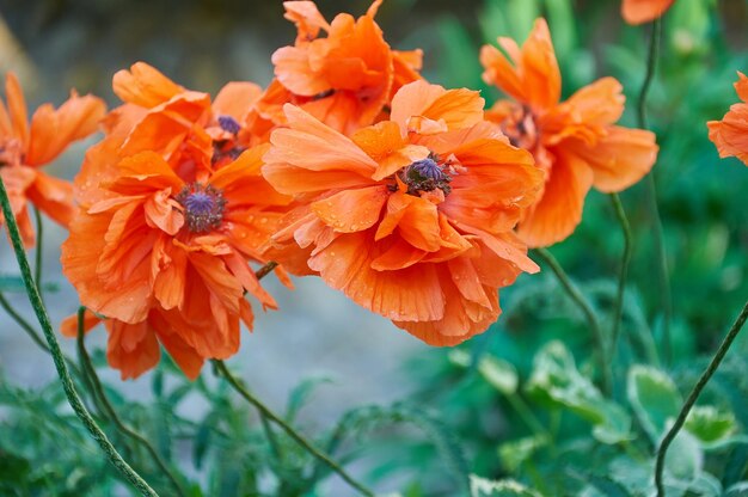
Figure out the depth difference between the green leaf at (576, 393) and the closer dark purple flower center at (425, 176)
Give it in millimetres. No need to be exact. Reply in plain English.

Seen from the camera, the green leaf at (576, 393) lies further off than the dark purple flower center at (425, 176) by about 257 millimeters.

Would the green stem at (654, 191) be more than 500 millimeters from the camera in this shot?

Yep

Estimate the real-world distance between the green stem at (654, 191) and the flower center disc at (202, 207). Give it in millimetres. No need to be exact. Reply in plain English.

The flower center disc at (202, 207) lies at a distance from the green stem at (654, 191) of about 265 millimeters.

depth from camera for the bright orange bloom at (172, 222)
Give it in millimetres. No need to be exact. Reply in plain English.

The depth of the bright orange bloom at (172, 222) is 575 millimeters.

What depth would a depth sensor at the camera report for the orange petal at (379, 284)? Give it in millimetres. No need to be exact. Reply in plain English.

The camera's distance to the orange petal at (379, 284) comes out to 546 millimeters.

